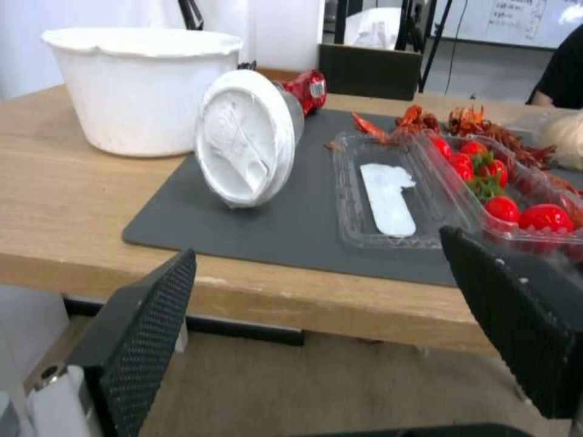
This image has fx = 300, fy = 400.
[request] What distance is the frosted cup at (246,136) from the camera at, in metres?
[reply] Estimated at 0.238m.
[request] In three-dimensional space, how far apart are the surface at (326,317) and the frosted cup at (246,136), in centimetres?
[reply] It comes to 12.3cm.
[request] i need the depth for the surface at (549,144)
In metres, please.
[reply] Around 0.401m.
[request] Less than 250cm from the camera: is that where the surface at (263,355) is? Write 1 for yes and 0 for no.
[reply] 1
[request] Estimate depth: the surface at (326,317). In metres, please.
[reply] That's 0.205m.
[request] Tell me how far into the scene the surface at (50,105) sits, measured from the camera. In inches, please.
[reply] I'd say 18.7in.
